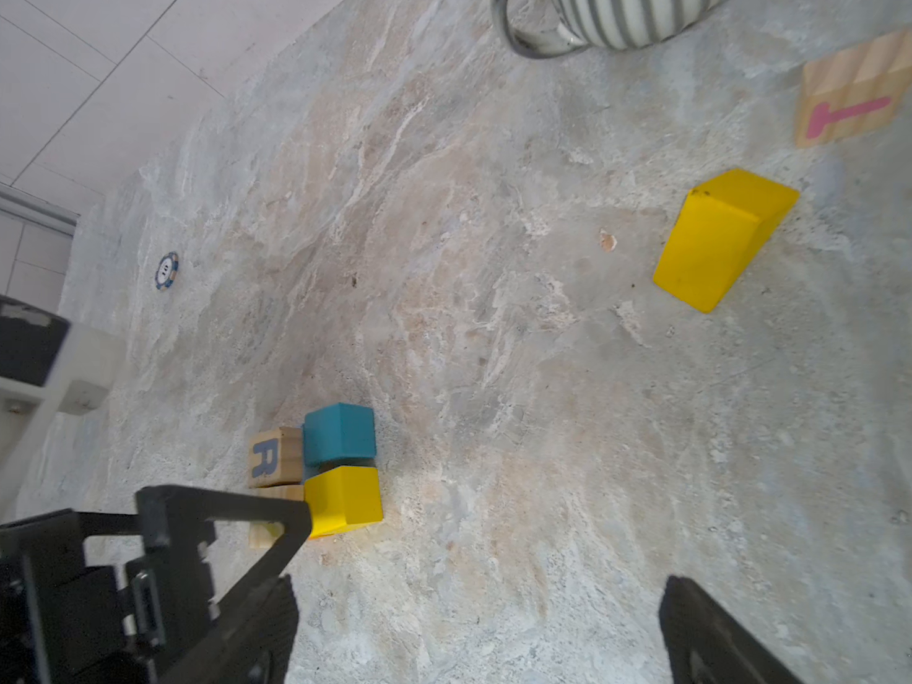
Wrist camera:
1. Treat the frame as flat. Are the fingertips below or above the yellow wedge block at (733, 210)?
Below
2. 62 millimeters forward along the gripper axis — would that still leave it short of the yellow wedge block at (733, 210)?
Yes
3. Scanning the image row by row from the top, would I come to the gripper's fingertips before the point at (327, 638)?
Yes
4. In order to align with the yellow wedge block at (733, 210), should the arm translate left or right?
Right!
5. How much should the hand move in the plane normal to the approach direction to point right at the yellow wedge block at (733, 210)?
100 millimeters right, 65 millimeters up
